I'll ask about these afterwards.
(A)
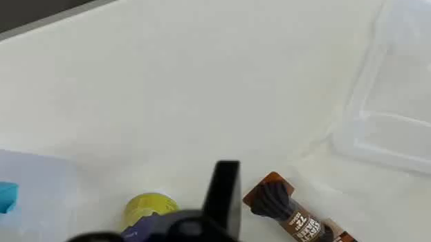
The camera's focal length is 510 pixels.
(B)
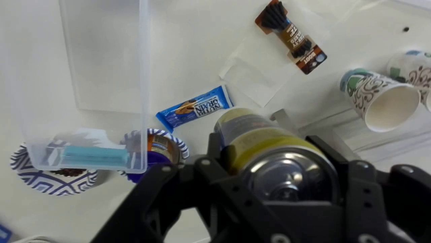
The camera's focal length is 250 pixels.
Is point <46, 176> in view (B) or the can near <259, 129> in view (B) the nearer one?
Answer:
The can near <259, 129> in view (B)
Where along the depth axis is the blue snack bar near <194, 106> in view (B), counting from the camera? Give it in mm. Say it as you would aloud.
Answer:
Four hundred sixty-one millimetres
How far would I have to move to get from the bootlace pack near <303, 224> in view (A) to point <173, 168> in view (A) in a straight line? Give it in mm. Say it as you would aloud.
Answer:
One hundred forty-one millimetres
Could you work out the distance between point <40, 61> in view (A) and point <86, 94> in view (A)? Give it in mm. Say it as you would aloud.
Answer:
Forty-six millimetres
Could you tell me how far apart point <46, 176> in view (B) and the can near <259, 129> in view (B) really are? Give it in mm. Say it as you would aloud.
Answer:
Five hundred forty-six millimetres
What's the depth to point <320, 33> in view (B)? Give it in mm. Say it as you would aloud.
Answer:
Four hundred twenty-two millimetres
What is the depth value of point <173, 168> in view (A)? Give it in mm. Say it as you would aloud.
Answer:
Five hundred five millimetres
